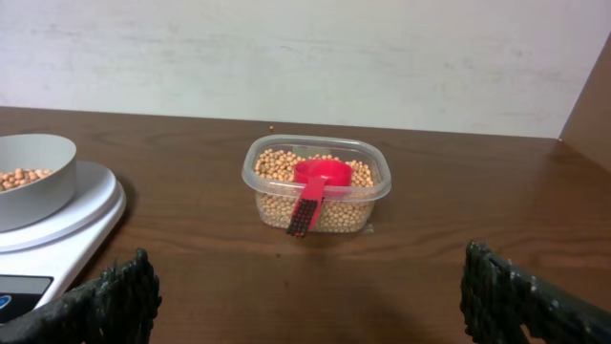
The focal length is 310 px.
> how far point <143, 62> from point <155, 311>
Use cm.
Just about 56 centimetres.
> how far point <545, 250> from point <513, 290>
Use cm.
Just about 37 centimetres.
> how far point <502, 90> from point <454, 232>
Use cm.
Just about 38 centimetres.
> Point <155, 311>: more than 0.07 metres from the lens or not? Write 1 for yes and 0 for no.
1
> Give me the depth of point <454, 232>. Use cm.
Looks like 37 centimetres.
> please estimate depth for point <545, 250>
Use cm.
Close to 35 centimetres.
